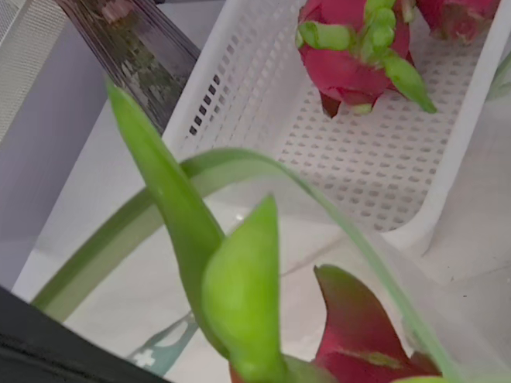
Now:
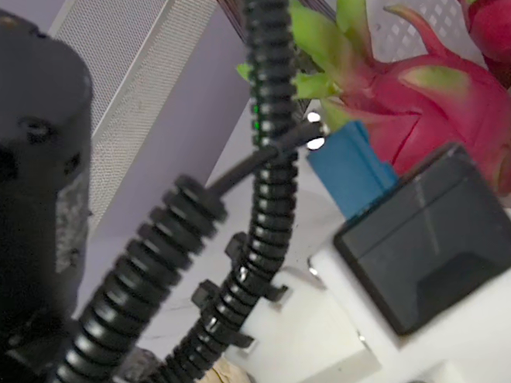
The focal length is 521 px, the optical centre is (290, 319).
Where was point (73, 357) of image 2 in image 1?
moved
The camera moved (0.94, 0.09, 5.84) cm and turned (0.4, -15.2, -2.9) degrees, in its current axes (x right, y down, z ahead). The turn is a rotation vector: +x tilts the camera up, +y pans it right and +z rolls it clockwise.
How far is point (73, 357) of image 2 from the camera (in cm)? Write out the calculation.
Match in image 1: it moved, so can't triangulate
Depth by eye: about 10.3 cm
